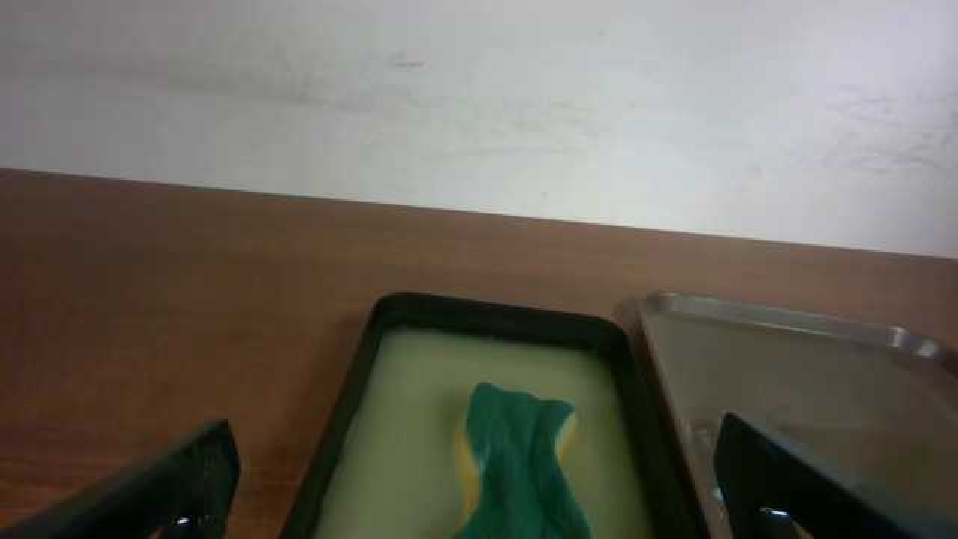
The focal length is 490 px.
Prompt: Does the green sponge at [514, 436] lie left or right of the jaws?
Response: Right

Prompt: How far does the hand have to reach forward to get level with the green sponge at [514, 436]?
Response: 13.5cm

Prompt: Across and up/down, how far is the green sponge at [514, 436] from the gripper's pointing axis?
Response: 1.9cm to the right, 13.3cm down

